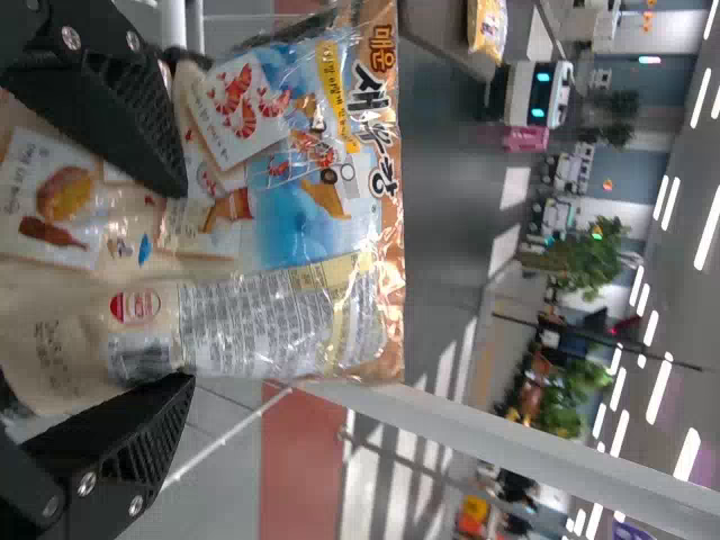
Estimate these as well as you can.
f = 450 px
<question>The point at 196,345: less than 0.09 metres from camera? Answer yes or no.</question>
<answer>no</answer>
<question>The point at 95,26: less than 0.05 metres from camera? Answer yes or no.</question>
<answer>no</answer>
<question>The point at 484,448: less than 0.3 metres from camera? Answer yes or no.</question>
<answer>yes</answer>
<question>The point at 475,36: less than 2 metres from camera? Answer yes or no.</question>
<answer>yes</answer>
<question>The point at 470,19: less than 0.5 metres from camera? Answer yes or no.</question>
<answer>no</answer>
